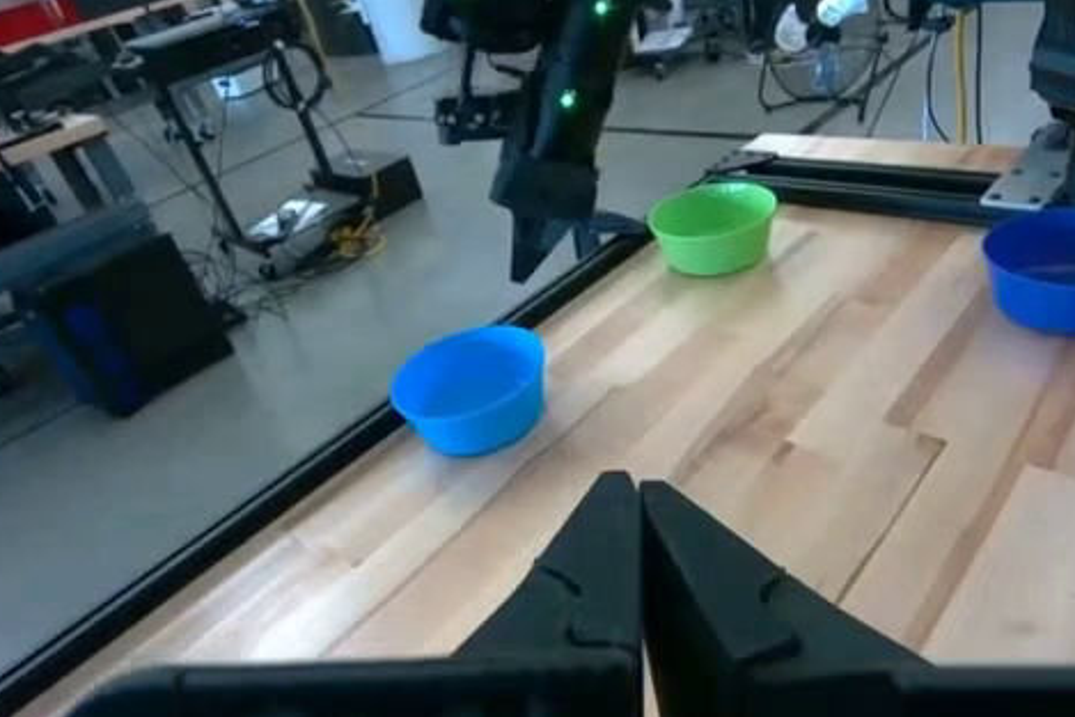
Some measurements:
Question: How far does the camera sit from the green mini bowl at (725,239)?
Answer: 25.7 in.

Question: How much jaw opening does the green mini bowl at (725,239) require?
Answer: 4.4 in.

